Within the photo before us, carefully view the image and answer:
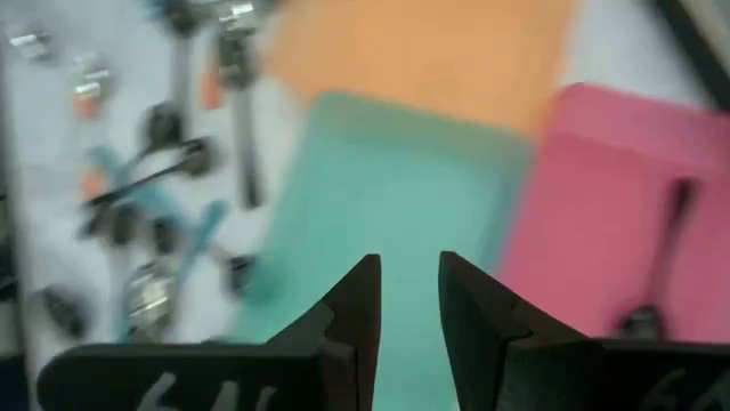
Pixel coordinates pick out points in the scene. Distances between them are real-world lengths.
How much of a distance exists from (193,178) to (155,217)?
2.29 inches

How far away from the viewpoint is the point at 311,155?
0.386m

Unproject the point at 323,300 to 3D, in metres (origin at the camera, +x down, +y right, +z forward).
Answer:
(0.019, -0.009, 0.075)

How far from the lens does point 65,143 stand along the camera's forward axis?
0.442 meters

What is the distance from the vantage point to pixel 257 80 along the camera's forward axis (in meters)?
0.413

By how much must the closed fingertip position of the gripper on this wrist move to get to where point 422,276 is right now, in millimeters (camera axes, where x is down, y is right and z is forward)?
(46, 38, 233)

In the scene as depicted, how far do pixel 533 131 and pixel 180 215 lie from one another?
1.217 ft

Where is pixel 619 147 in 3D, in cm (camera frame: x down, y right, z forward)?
(-5.4, 22.8, 33.3)

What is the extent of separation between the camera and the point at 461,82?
371 mm

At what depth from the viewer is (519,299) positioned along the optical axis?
7.5 centimetres

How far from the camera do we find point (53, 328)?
0.393m

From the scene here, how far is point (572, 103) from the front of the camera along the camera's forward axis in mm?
344

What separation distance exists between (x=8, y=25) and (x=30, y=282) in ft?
1.155

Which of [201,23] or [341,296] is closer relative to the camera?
[341,296]

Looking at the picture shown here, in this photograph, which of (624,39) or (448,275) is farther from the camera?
(624,39)

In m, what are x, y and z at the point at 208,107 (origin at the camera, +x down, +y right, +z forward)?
(-0.113, -0.183, 0.417)

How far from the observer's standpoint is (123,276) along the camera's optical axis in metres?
0.394

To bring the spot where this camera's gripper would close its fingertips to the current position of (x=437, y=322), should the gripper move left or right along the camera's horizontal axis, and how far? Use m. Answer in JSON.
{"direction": "right", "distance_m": 0.050}

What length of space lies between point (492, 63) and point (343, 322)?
1.212 ft

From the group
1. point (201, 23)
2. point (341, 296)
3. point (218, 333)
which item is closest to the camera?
point (341, 296)

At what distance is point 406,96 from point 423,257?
164mm

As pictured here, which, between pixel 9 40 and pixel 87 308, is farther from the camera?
pixel 9 40

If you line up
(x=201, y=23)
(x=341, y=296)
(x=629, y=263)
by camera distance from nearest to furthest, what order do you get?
(x=341, y=296), (x=629, y=263), (x=201, y=23)

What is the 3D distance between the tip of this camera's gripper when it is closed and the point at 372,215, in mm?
252

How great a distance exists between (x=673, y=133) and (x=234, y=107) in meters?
0.429

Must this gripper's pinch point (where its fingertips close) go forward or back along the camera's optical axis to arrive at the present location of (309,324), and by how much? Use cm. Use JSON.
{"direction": "back", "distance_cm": 4.5}

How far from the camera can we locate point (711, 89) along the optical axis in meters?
0.330
